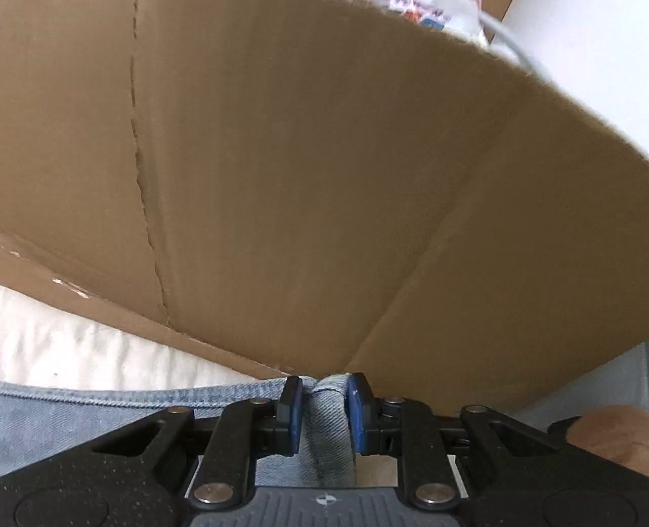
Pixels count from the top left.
ok so the point at column 536, row 176 and the point at column 46, row 258, which one is further away from the camera in this shot
Return JSON. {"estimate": "point at column 46, row 258"}
ok so the point at column 315, row 96 and the point at column 167, row 246, which one is further away from the camera in this shot
Return JSON. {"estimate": "point at column 167, row 246"}
ok so the point at column 588, row 390 and the point at column 475, row 190, which one is further away from the camera in this shot
Return JSON. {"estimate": "point at column 588, row 390"}
What depth does the camera see the point at column 590, row 303 at, in centimeters? Return JSON. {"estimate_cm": 12.2}
How far apart, point to point, are the point at column 46, row 258 and the point at column 475, row 190, in centimeters? Return JSON. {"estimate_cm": 27.0}
